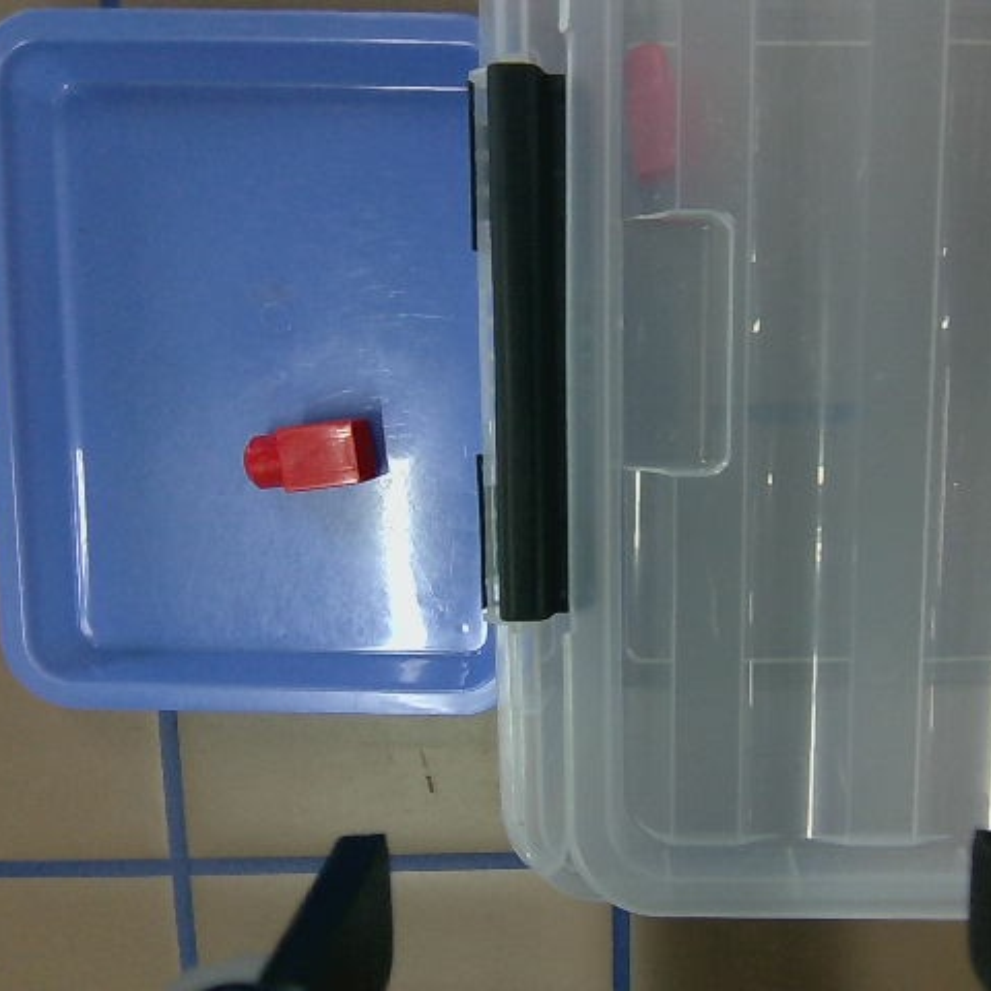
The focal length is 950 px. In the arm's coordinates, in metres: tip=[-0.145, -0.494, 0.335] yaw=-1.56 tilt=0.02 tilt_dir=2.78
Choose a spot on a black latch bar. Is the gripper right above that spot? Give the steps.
Black latch bar: pixel (525, 339)
Spot straight below the gripper: (641, 531)
Gap right in the image ≈ -0.041 m
Gap up in the image ≈ 0.090 m
Image right, in the arm's axes = (cos(yaw), sin(yaw)) = (cos(-1.56), sin(-1.56)) = (0.011, -1.000)
Image up, in the arm's axes = (-sin(yaw), cos(yaw)) = (1.000, 0.011)
Move = gap right × image right + gap up × image up = -0.041 × (0.011, -1.000) + 0.090 × (1.000, 0.011) = (0.090, 0.042) m
Target = tip + move = (-0.145, -0.494) + (0.090, 0.042) = (-0.055, -0.452) m
Length of the move = √(0.090² + 0.042²) = 0.099 m
Lined up (within 0.02 m)? 0.099 ≥ 0.02, so no
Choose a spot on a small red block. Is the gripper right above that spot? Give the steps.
Small red block: pixel (316, 455)
Spot straight below the gripper: (641, 531)
Gap right in the image ≈ -0.156 m
Gap up in the image ≈ 0.044 m
Image right, in the arm's axes = (cos(yaw), sin(yaw)) = (cos(-1.56), sin(-1.56)) = (0.011, -1.000)
Image up, in the arm's axes = (-sin(yaw), cos(yaw)) = (1.000, 0.011)
Move = gap right × image right + gap up × image up = -0.156 × (0.011, -1.000) + 0.044 × (1.000, 0.011) = (0.042, 0.156) m
Target = tip + move = (-0.145, -0.494) + (0.042, 0.156) = (-0.103, -0.338) m
Length of the move = √(0.042² + 0.156²) = 0.162 m
Lined up (within 0.02 m)? 0.162 ≥ 0.02, so no
